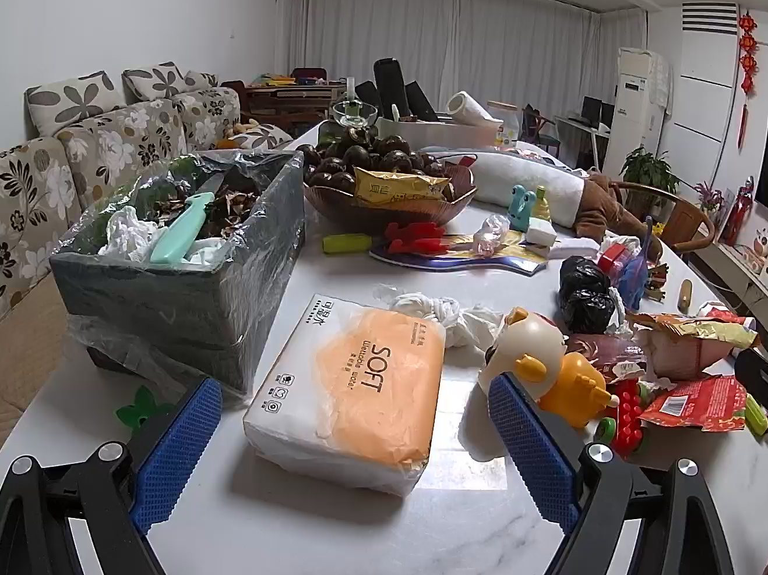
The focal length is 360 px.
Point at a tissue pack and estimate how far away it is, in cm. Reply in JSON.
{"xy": [342, 408], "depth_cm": 16.7}
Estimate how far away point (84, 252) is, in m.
0.191
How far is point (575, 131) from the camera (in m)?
3.541
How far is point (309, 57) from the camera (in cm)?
395.1
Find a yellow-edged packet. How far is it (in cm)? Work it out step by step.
Location: (378, 188)
Endpoints: (355, 184), (442, 194)
Span in pixels = sqrt((442 - 355)**2 + (194 - 184)**2) = 88 px
Real span ~ 8.5 cm
Distance = focal length * real span / span in pixels = 360 * 8.5 / 88 = 34.8 cm
